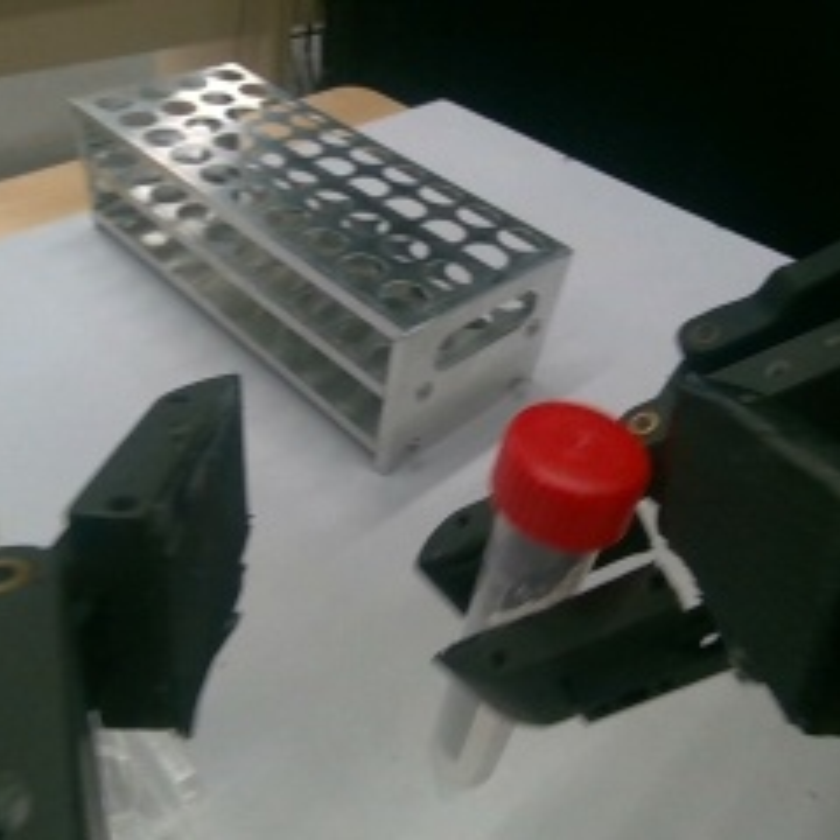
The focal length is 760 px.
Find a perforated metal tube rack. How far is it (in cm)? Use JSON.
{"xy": [365, 271], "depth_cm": 29.4}
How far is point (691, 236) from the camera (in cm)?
48.9
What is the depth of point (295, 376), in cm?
33.2
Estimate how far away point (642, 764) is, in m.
0.235
